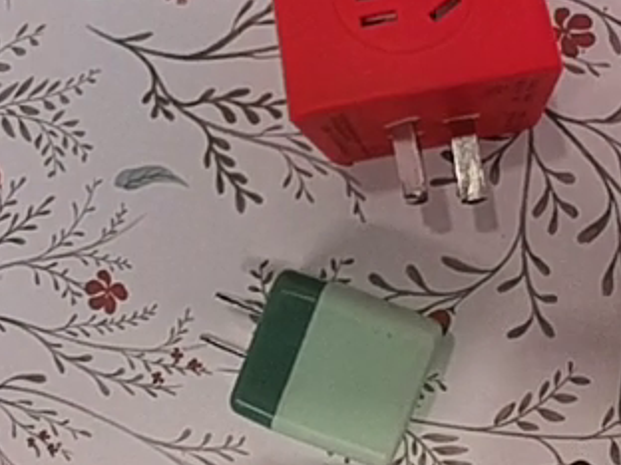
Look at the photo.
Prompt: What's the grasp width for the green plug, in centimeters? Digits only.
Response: 4.4

